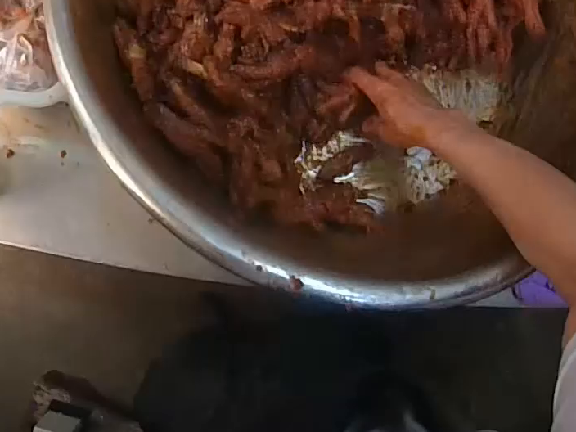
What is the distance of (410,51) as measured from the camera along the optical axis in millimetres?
659

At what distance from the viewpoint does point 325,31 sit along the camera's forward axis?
0.567 meters

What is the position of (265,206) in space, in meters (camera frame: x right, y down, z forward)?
(-0.025, -0.011, 0.555)

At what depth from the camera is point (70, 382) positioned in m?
1.212

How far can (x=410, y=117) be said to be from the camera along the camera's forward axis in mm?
519

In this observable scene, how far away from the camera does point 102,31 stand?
0.491 m

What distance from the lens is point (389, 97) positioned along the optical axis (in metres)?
0.540

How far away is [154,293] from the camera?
1395 millimetres

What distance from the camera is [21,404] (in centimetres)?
128.1

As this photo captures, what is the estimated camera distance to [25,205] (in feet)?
1.998
